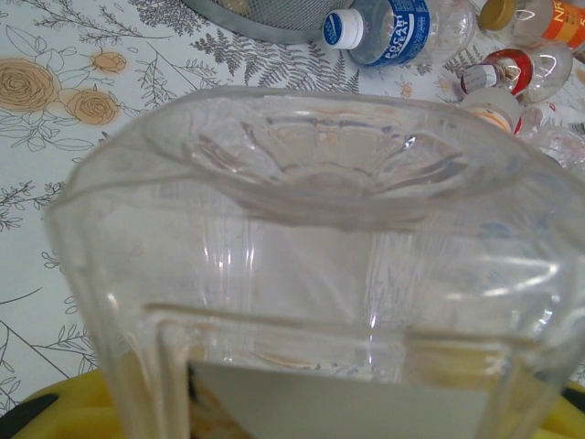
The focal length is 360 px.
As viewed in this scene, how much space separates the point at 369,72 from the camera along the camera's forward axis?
352 millimetres

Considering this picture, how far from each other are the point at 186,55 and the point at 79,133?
102 mm

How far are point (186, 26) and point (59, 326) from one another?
23.6cm

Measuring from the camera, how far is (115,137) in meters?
0.227

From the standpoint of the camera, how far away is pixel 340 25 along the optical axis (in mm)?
293

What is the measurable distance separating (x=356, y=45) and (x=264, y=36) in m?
0.081

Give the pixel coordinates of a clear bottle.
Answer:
[311,256]

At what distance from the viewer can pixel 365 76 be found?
1.142ft

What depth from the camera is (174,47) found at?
0.888ft

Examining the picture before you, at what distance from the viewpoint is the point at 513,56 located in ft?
1.248

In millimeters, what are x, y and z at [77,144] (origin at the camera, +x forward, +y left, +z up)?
(217, 134, 46)

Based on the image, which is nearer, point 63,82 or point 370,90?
point 63,82

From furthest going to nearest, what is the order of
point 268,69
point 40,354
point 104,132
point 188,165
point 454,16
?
point 454,16
point 268,69
point 104,132
point 40,354
point 188,165

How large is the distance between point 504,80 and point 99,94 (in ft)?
1.284

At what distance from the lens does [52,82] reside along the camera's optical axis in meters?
0.224

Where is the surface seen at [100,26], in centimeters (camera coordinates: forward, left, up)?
(25.1, 14.0, 13.8)

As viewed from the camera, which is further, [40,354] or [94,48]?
[94,48]

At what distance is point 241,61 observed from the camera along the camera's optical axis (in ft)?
0.959
